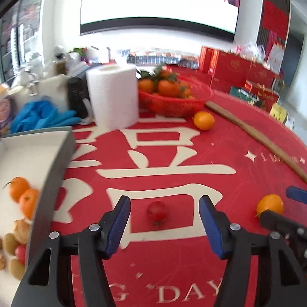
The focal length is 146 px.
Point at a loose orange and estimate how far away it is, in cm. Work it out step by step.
Position in the image: (204, 120)
Edges: (196, 112), (211, 128)
Apparent size = √((211 - 196)² + (128 - 112)²) = 22 px
Actual size ≈ 3.7 cm
Depth = focal length × actual size / apparent size = 146 × 3.7 / 22 = 24.6 cm
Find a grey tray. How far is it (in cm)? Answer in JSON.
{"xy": [56, 163], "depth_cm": 13.7}
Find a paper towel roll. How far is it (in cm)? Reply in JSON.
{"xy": [113, 95], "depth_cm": 18.7}
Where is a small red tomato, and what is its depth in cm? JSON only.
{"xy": [157, 213], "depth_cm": 13.0}
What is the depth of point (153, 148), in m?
0.208
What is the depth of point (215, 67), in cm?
110.6
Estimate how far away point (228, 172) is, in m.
0.191
